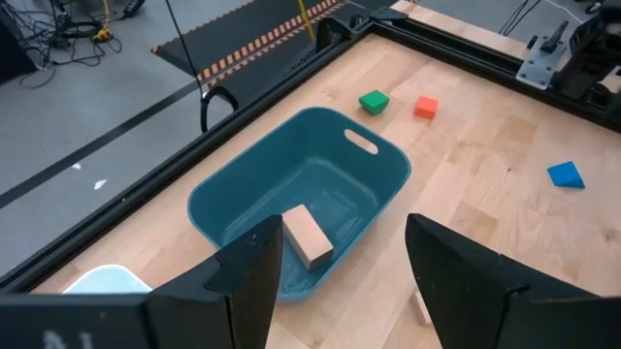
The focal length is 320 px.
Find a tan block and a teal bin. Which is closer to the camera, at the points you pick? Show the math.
Tan block: pixel (306, 236), depth ≈ 32.6 cm
Teal bin: pixel (243, 209), depth ≈ 36.3 cm
Comparison: 32.6 < 36.3
Closer to the camera: tan block
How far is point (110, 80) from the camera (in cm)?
195.4
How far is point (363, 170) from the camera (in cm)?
38.7
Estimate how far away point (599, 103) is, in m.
0.505
